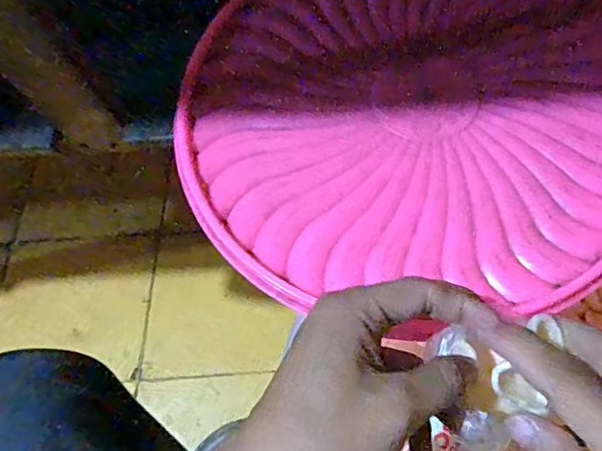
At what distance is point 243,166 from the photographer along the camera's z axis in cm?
37.2

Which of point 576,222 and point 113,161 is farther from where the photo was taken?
point 113,161

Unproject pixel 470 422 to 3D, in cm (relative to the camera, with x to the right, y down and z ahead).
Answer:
(7.8, 9.1, 24.6)

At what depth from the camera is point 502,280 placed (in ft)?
1.001

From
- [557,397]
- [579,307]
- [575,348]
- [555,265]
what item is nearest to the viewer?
[557,397]

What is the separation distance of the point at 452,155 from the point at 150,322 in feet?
1.769

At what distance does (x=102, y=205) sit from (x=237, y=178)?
504 mm

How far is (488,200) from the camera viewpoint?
1.080ft

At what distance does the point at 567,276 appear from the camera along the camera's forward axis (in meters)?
0.296

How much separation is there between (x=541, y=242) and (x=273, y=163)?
18.2 centimetres

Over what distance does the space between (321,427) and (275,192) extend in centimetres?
17.7

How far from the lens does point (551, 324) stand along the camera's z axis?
23.6 centimetres

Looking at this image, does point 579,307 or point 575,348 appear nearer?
point 575,348

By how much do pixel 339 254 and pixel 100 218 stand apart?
0.566 m

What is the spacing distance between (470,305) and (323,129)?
0.182 m

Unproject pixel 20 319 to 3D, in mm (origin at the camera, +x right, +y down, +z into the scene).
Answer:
(-362, 122, 817)

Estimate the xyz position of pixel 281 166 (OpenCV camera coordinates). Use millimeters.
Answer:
(-12, -40, 371)

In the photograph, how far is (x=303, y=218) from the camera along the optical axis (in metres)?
0.349

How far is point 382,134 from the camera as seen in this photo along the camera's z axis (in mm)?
366

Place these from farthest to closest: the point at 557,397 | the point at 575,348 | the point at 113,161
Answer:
the point at 113,161 > the point at 575,348 > the point at 557,397

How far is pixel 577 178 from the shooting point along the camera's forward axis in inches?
12.79

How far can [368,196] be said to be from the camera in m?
0.348

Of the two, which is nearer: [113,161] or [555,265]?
[555,265]
